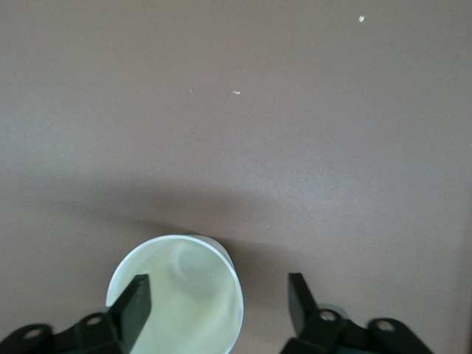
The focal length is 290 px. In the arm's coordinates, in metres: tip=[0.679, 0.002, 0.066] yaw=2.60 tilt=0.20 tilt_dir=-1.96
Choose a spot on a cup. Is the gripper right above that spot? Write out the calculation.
Cup: pixel (195, 317)
Spot straight below the gripper: (226, 260)
Gap right in the picture ~ -0.022 m
Gap up in the picture ~ -0.038 m
Picture right, in the arm's axes = (cos(yaw), sin(yaw)) = (cos(2.60), sin(2.60)) = (-0.857, 0.516)
Picture up, in the arm's axes = (-sin(yaw), cos(yaw)) = (-0.516, -0.857)
Move = gap right * picture right + gap up * picture up = -0.022 * (-0.857, 0.516) + (-0.038) * (-0.516, -0.857) = (0.038, 0.021) m
New position = tip + move = (0.679, 0.002) + (0.038, 0.021) = (0.717, 0.023) m
Distance to move = sqrt(0.038**2 + 0.021**2) = 0.043 m
Lined up (within 0.02 m)? 0.043 >= 0.02, so no
